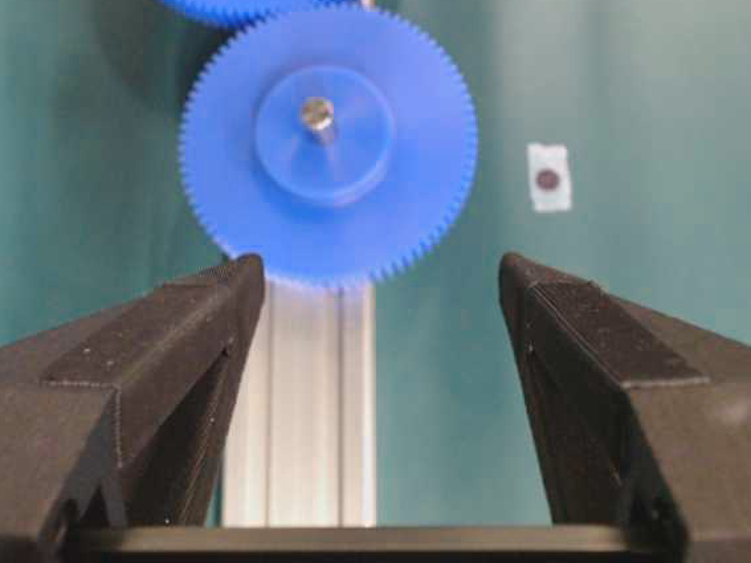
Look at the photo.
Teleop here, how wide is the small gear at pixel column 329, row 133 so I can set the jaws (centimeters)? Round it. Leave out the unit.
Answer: 12
